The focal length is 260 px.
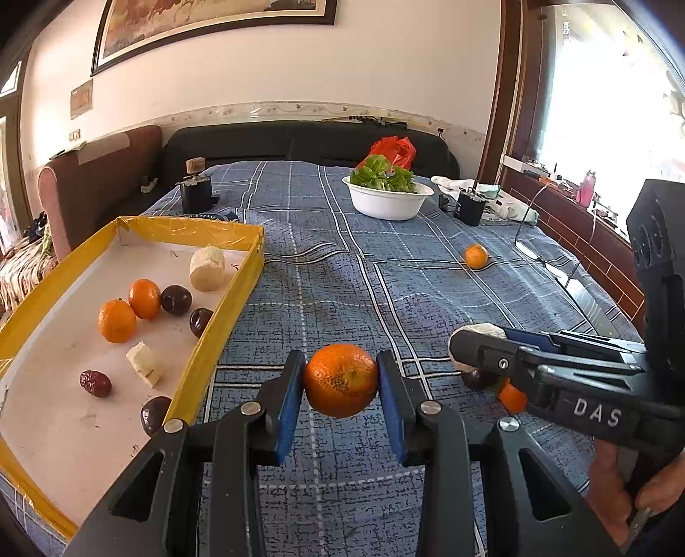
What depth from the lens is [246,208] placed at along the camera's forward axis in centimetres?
40.0

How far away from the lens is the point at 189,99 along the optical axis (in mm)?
1194

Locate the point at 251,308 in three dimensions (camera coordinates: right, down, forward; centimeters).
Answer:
(-8.2, 1.8, 22.9)

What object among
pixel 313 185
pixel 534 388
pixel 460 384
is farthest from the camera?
pixel 313 185

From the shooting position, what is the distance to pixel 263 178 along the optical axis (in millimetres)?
535

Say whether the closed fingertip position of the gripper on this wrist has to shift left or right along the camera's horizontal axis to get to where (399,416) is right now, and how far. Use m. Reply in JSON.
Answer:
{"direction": "right", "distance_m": 0.018}

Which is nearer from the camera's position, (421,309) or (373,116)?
(421,309)

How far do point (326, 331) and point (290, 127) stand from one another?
150.0 cm

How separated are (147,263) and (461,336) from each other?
325 millimetres

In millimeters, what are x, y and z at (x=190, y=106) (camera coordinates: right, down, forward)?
(-1010, -1214, 1228)

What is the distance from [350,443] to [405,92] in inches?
74.35

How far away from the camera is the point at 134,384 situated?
0.458 ft

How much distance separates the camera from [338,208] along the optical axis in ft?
1.419

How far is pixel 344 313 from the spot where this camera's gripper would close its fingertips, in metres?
0.102

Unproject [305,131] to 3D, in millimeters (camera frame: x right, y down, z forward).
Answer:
(-208, -919, 1335)

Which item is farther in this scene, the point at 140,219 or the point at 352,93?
the point at 352,93

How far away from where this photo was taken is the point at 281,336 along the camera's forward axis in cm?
20.7

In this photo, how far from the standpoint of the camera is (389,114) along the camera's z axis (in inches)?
56.91

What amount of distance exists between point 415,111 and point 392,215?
1.559m

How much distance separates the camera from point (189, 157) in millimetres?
1259

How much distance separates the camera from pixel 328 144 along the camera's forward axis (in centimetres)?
137.1

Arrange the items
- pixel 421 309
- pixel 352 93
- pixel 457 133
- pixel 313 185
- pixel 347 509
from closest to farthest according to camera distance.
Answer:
1. pixel 347 509
2. pixel 421 309
3. pixel 313 185
4. pixel 352 93
5. pixel 457 133

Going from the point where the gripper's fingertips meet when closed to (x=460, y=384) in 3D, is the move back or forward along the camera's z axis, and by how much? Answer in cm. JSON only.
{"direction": "forward", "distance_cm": 5.3}

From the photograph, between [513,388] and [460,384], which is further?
[460,384]

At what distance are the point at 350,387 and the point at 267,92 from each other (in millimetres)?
1808

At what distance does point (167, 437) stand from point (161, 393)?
11.7 cm

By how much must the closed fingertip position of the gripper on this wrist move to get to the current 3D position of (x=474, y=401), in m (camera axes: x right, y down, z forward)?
(0.103, 0.052, 0.040)
